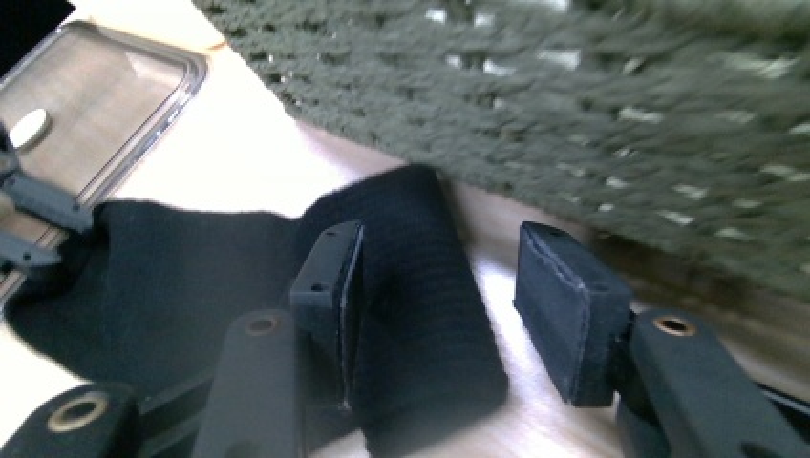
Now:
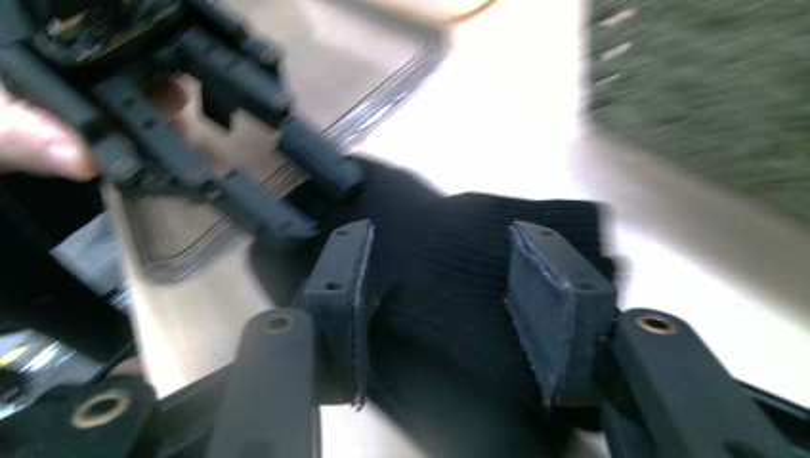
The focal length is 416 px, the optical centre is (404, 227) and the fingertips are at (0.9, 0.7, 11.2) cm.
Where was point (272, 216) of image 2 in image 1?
[11, 251]
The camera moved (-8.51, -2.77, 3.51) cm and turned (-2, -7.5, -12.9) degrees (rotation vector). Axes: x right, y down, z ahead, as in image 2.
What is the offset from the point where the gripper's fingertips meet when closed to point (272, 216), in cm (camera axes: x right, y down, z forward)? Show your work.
Same point in image 1: (11, 251)
Lens distortion: small
Corrected for the turn = (11, 251) rotated by (2, 7.5, 12.9) degrees = (108, 161)
Shift in x = 108 - 272 = -164 px
Pixels from centre = 108 - 404 = -296 px
Depth = (focal length * move right - pixels from centre * move ahead) / shift = (416 * (-8.51) - (-296) * 3.51) / (-164) = (-3540.16 - (-1038.96)) / (-164) = -2501.2 / (-164) = 15.3 cm
Right of the camera = (x - centre x) * depth / focal length = (272 - 404) * 15.3 / 416 = -4.9 cm
Down from the camera = (y - centre y) * depth / focal length = (216 - 227) * 15.3 / 416 = -0.4 cm
Offset = (right, down, depth) - fingertips = (-4.9, -0.4, 15.3) - (0.9, 0.7, 11.2) = (-5.8, -1.1, 4.1) cm
Would the fingertips close on that exact spot? no
